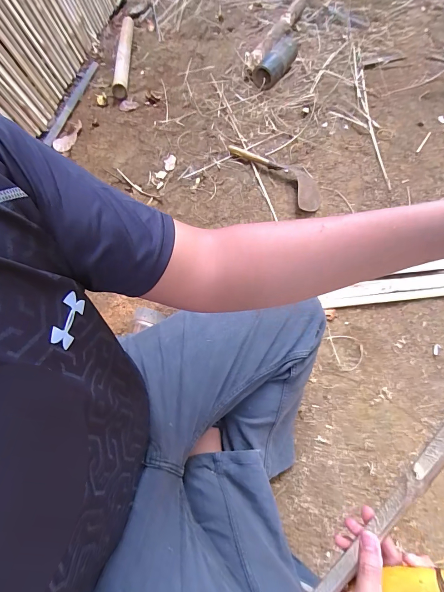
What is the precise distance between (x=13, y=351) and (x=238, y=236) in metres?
0.22

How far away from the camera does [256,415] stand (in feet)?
1.96

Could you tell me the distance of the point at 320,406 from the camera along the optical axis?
0.76 meters

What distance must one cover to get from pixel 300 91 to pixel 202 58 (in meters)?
0.54

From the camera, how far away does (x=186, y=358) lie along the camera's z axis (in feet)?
1.84

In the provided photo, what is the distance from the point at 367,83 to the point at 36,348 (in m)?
1.66

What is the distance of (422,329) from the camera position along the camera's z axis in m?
0.86

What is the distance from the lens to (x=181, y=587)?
0.42m

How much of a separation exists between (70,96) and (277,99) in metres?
0.87

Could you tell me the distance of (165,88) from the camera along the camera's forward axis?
1.41m

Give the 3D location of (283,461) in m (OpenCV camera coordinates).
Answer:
(0.128, 0.343, 0.671)

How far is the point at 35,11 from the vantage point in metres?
1.30

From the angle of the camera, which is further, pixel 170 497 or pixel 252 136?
pixel 252 136

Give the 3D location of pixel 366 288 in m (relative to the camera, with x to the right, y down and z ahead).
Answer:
(0.399, -0.019, 0.894)

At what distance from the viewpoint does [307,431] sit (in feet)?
2.41

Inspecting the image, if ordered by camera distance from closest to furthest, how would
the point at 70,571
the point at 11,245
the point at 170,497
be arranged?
1. the point at 11,245
2. the point at 70,571
3. the point at 170,497

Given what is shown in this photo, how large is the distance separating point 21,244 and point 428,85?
1726 mm

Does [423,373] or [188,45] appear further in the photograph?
[188,45]

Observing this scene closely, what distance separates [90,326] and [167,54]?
176.3 centimetres

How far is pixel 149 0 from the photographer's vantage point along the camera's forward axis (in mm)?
1838

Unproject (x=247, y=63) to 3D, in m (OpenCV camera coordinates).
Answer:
(0.113, -1.012, 1.415)

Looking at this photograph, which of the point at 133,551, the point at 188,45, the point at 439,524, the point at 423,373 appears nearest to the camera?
the point at 133,551

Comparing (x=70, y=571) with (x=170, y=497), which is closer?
(x=70, y=571)
